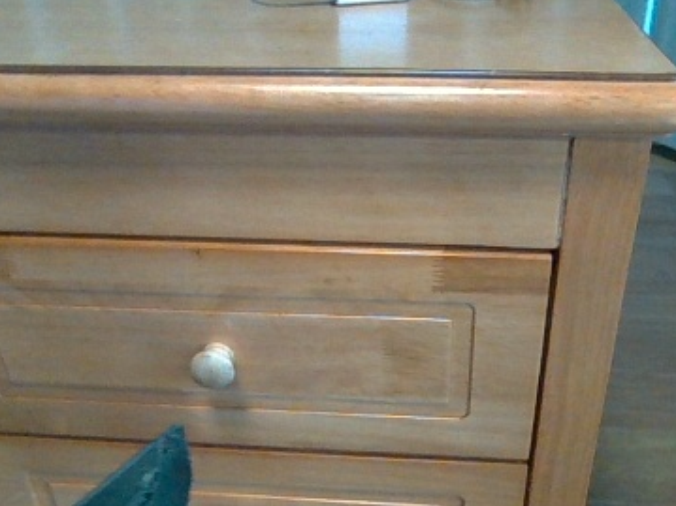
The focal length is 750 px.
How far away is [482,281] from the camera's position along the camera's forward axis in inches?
15.42

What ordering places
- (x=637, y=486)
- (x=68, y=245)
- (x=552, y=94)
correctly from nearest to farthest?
1. (x=552, y=94)
2. (x=68, y=245)
3. (x=637, y=486)

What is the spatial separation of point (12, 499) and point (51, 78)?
0.317 meters

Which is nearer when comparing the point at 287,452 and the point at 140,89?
the point at 140,89

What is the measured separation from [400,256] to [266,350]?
0.329 feet

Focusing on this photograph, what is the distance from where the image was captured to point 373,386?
436 millimetres

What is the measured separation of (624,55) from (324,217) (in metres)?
0.168

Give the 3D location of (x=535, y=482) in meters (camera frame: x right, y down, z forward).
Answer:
(0.124, 0.144, 0.459)

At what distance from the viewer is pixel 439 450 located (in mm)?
455

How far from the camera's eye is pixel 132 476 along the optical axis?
8.7 cm

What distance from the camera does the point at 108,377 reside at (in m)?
0.458

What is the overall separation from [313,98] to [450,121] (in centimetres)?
6.3

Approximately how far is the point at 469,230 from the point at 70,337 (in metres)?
0.241

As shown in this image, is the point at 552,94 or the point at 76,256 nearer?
the point at 552,94

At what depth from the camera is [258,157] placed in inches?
14.71

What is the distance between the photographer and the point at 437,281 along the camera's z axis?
395mm

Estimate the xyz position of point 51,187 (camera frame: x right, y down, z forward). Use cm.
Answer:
(-14.7, -3.4, 39.8)

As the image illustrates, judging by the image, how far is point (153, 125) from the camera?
14.59 inches

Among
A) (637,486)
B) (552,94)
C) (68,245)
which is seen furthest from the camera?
(637,486)

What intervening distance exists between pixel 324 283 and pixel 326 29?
142 millimetres

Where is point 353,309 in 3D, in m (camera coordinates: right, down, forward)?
(0.009, 0.031, 0.411)

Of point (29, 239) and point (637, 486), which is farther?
point (637, 486)

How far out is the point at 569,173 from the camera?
356 mm
